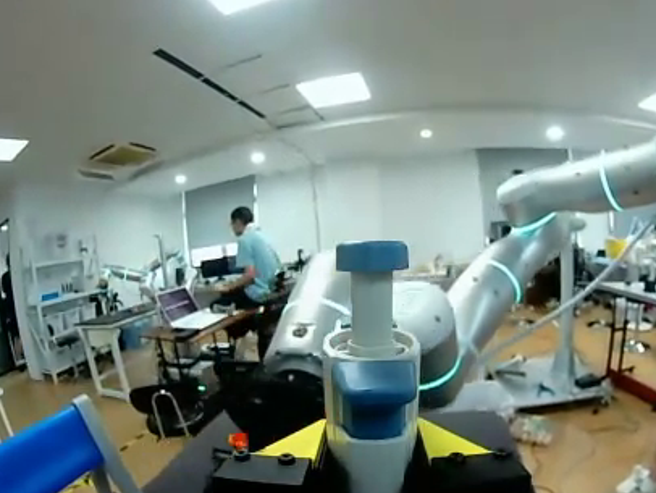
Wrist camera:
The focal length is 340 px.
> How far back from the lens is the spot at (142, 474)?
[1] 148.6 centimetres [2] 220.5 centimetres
[1]
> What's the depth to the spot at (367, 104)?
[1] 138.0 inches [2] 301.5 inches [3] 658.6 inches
[1]
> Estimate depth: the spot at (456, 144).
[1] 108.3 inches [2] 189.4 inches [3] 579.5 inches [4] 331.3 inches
[2]
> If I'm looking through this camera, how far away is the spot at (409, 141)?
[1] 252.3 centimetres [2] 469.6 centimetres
[2]
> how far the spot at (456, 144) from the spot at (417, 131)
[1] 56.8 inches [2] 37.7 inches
[2]
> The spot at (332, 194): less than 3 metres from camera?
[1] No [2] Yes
[1]
